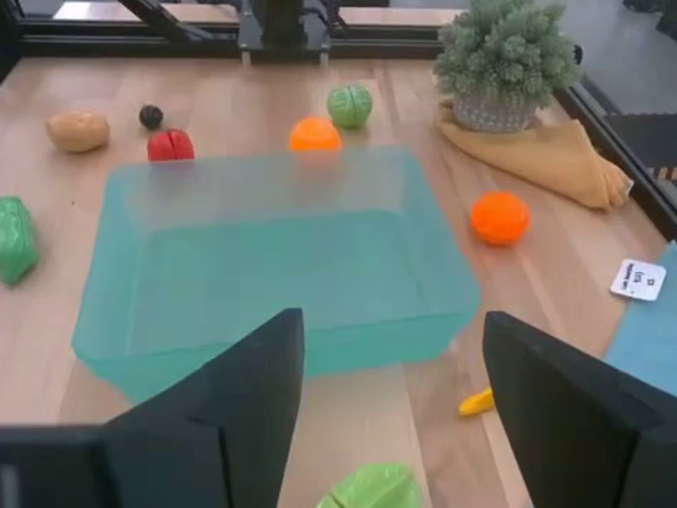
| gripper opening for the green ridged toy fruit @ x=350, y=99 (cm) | 4.9 |
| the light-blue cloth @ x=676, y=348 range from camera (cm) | 37.2 |
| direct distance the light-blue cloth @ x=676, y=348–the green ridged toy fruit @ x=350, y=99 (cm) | 39.2 |
